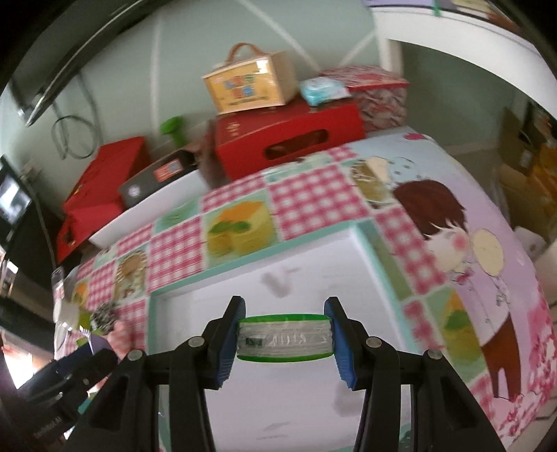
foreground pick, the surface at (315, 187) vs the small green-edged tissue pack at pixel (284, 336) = the small green-edged tissue pack at pixel (284, 336)
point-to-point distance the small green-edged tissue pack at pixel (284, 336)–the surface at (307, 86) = 51.8 cm
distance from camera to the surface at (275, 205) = 31.7 cm
